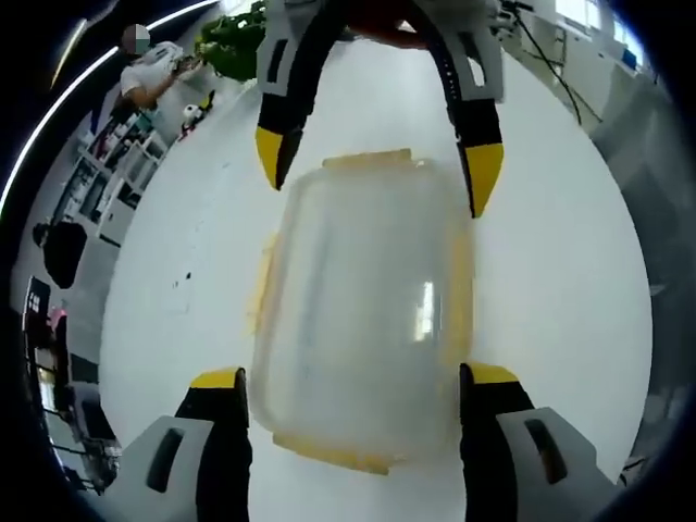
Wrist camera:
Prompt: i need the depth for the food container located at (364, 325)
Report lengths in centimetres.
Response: It's roughly 13.9 centimetres from the lens.

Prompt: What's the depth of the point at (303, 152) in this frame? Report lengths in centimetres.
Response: 28.0 centimetres.

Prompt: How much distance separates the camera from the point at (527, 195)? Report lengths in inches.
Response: That's 6.7 inches.

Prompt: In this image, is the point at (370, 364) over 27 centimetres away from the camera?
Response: no

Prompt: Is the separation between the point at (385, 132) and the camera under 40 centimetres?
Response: yes

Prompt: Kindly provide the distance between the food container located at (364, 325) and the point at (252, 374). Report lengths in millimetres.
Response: roughly 127 millimetres

